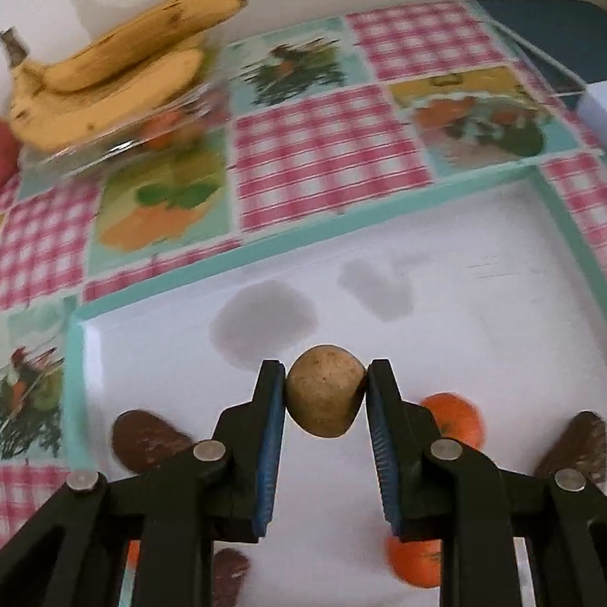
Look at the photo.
(1) Estimate, in the real 3D scene, the distance from the tray seen at (580, 235) to the potato seen at (325, 400).
Solution: Around 15.9 centimeters.
(2) I'd like to know which is nearer the camera: the tray or the potato.
Solution: The potato.
(3) What width must the gripper clear to close on the potato?
Solution: Around 2.1 centimeters.
